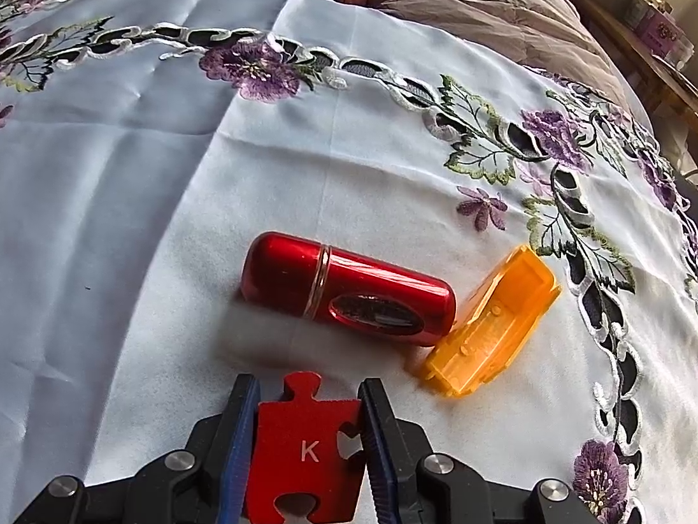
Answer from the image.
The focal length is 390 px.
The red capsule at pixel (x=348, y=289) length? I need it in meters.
Best guess, 0.070 meters.
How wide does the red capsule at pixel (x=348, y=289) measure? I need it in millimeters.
23 millimeters or so.
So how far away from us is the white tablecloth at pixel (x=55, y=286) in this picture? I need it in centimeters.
Close to 12.1 centimeters.
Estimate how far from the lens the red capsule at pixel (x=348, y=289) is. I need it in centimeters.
11.9 centimeters.
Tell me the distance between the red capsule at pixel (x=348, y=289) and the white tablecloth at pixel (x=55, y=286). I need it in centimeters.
Approximately 10.4 centimeters.
